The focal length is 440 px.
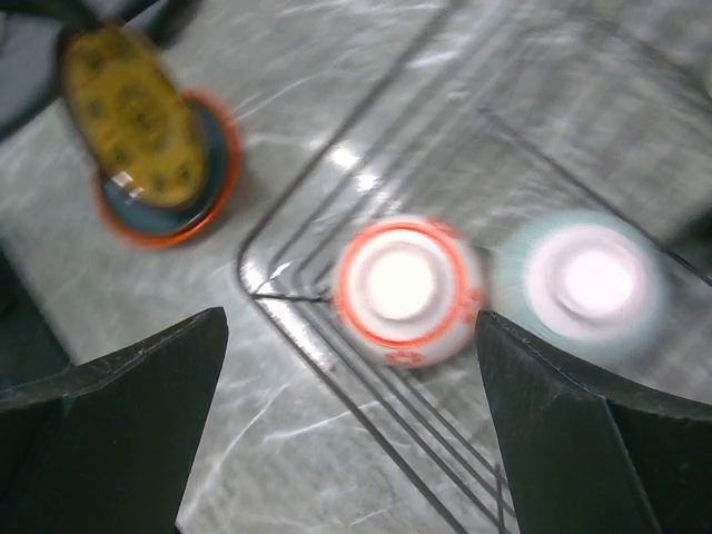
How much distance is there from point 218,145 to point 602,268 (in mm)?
319

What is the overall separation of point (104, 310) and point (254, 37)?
29.9cm

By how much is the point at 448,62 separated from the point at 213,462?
0.392 m

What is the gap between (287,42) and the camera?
413 mm

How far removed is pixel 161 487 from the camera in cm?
10.2

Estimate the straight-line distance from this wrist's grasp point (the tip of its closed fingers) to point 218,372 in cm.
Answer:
4.6

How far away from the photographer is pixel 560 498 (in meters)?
0.082

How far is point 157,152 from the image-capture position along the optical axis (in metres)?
0.356

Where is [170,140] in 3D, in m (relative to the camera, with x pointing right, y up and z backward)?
(-0.153, 0.098, -0.344)

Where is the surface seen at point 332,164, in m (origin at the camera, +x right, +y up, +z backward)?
(-0.028, 0.088, -0.382)

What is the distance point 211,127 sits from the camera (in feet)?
1.290

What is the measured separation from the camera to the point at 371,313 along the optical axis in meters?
0.277

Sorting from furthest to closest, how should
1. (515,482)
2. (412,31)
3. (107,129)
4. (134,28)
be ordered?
(134,28) → (412,31) → (107,129) → (515,482)

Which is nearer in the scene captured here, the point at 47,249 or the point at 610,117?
the point at 610,117

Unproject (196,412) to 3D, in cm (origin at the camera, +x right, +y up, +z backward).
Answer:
(-4.7, -4.1, -12.1)

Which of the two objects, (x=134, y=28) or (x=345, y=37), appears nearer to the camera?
(x=345, y=37)

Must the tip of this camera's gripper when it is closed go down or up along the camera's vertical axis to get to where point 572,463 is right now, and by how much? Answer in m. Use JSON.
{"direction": "down", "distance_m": 0.017}

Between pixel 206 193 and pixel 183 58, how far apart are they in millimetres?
163

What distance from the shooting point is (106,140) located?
1.203 feet

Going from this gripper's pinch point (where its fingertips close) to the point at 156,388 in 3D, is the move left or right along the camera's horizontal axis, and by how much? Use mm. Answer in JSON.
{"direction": "left", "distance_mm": 42}

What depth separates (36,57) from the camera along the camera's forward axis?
18.32 inches

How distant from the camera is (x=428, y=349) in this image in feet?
0.915

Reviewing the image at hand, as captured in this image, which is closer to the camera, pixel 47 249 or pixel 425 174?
pixel 425 174

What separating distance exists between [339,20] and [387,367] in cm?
31.6

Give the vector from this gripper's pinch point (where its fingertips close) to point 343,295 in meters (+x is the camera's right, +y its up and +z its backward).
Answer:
(-0.009, -0.002, -0.141)

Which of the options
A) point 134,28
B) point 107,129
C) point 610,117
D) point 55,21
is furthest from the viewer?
point 134,28

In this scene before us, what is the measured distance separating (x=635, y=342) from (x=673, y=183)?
0.143m
